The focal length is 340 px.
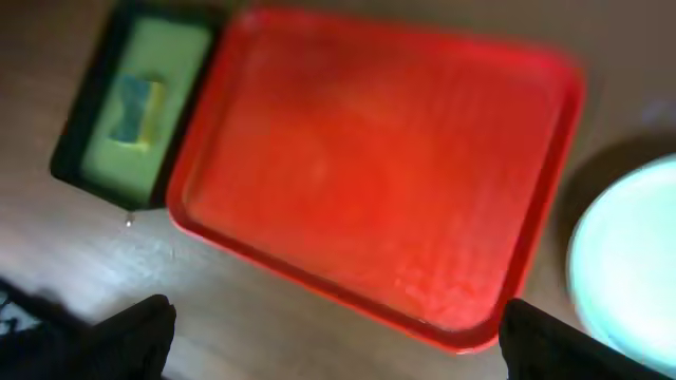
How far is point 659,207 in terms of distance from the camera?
0.292 metres

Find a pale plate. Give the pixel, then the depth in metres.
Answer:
(627, 263), 0.292 metres

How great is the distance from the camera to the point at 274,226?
1.309 feet

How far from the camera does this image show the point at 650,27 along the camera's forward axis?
12.59 inches

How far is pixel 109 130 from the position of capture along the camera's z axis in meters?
0.498

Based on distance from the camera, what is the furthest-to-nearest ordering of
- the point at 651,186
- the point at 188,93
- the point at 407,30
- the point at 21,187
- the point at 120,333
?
the point at 21,187
the point at 188,93
the point at 407,30
the point at 651,186
the point at 120,333

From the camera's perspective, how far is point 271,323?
38.3cm

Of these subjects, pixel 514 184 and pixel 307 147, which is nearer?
pixel 514 184

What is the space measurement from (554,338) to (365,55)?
1.239 feet

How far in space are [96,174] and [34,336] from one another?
217 mm

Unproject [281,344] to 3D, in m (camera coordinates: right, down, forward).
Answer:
(-0.059, 0.172, 0.376)

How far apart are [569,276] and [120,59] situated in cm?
62.6

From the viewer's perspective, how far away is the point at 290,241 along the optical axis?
0.389 metres

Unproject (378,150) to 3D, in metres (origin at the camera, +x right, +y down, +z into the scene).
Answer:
(0.048, -0.042, 0.376)

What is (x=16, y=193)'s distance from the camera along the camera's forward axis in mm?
544

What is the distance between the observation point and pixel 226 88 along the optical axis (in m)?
0.449

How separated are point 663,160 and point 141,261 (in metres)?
0.576

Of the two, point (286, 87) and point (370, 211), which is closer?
point (370, 211)
